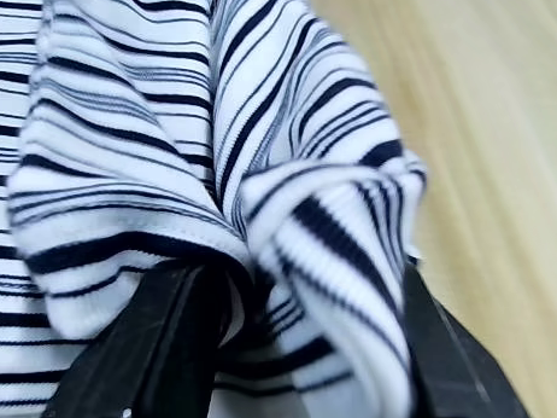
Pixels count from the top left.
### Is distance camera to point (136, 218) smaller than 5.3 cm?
Nope.

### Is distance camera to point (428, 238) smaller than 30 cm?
Yep.

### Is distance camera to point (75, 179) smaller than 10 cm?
Yep.

